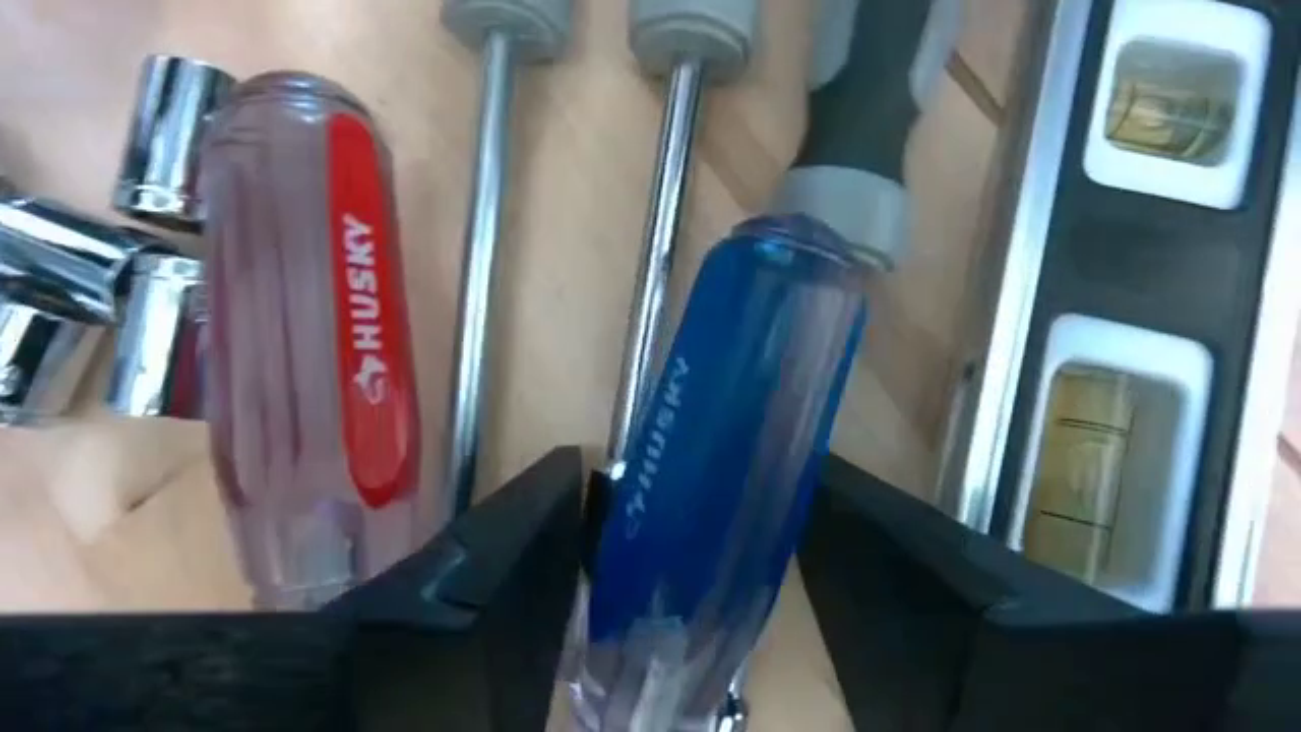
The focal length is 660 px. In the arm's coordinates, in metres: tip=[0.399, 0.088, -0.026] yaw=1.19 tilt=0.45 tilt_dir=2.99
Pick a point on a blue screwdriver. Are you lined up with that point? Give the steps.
Blue screwdriver: at (702, 436)
Going straight down, the gripper lands at: (711, 471)
Gap right in the picture ≈ -0.001 m
Gap up in the picture ≈ 0.007 m
Picture right, in the arm's axes = (cos(yaw), sin(yaw)) = (cos(1.19), sin(1.19)) = (0.372, 0.928)
Picture up, in the arm's axes = (-sin(yaw), cos(yaw)) = (-0.928, 0.372)
Move = gap right · picture right + gap up · picture up = -0.001 · (0.372, 0.928) + 0.007 · (-0.928, 0.372) = (-0.007, 0.002) m
Target = tip + move = (0.399, 0.088) + (-0.007, 0.002) = (0.392, 0.090) m
Length of the move = √((-0.007)² + 0.002²) = 0.007 m
Lined up (within 0.02 m)? 0.007 < 0.02, so yes
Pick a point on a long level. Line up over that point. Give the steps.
Long level: at (1129, 306)
Going straight down, the gripper lands at: (711, 471)
Gap right in the picture ≈ 0.053 m
Gap up in the picture ≈ 0.023 m
Picture right, in the arm's axes = (cos(yaw), sin(yaw)) = (cos(1.19), sin(1.19)) = (0.372, 0.928)
Picture up, in the arm's axes = (-sin(yaw), cos(yaw)) = (-0.928, 0.372)
Move = gap right · picture right + gap up · picture up = 0.053 · (0.372, 0.928) + 0.023 · (-0.928, 0.372) = (-0.002, 0.058) m
Target = tip + move = (0.399, 0.088) + (-0.002, 0.058) = (0.397, 0.146) m
Length of the move = √((-0.002)² + 0.058²) = 0.058 m
Lined up before moving (within 0.02 m)? 0.058 ≥ 0.02, so no
